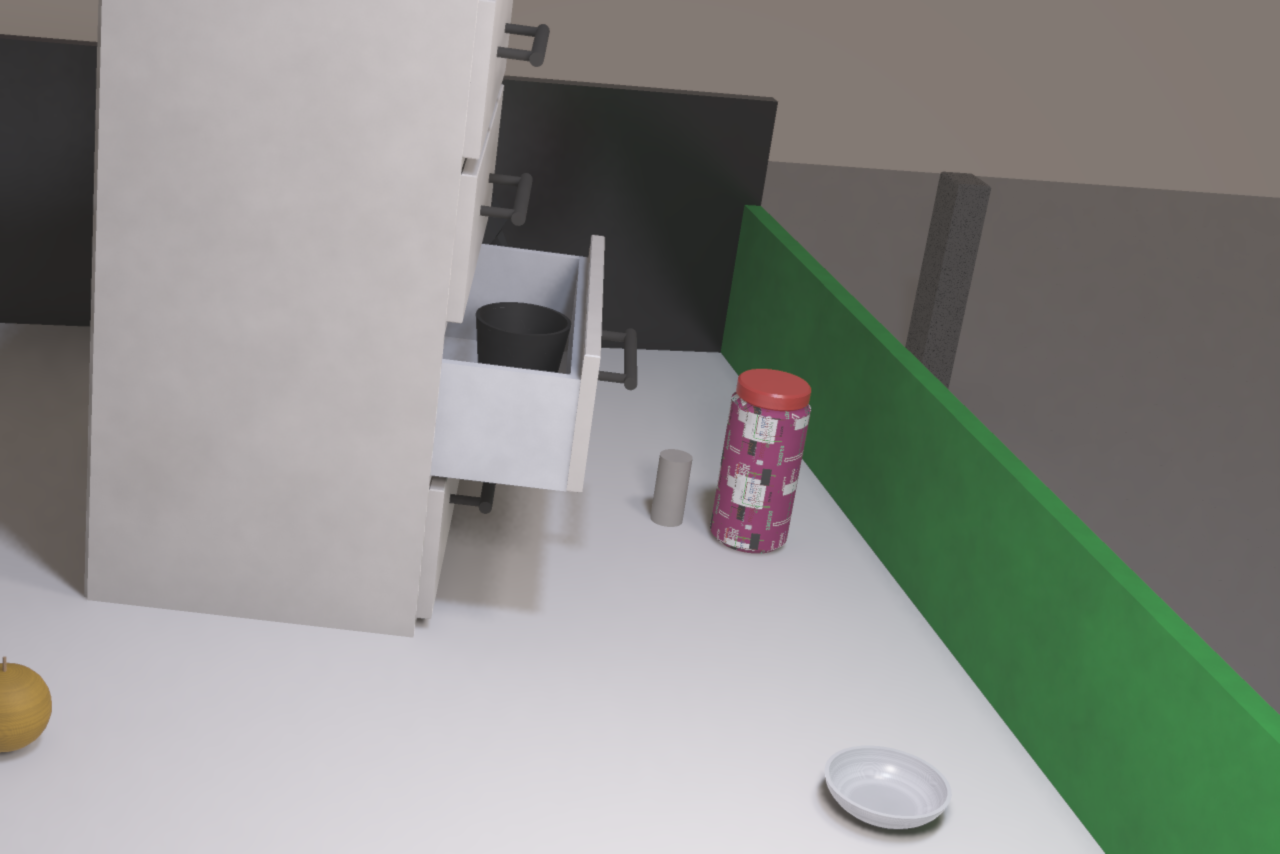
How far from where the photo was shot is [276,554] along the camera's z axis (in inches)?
55.21

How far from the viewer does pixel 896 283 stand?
202.40 inches

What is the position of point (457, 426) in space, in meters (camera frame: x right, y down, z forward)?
(-0.136, 0.000, 1.380)

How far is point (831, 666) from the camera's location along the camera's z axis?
1479 millimetres

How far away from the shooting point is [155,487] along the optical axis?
138.0cm

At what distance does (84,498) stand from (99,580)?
0.183 metres

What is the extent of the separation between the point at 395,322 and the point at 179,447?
192mm

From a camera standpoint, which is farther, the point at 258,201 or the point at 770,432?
the point at 770,432

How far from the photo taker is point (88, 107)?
6.069ft

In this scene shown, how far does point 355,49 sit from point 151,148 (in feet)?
0.528

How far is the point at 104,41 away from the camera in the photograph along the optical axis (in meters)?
1.253

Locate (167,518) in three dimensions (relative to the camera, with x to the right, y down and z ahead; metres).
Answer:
(-0.356, 0.069, 1.390)

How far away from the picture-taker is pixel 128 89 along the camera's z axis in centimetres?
126.6

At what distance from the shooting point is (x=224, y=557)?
1.403 m

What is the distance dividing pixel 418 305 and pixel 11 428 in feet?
1.813

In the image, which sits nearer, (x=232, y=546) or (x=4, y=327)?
(x=232, y=546)

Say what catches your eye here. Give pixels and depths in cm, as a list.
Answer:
- jar [761,461]: 161.1 cm

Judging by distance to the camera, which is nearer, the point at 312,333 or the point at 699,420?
the point at 312,333
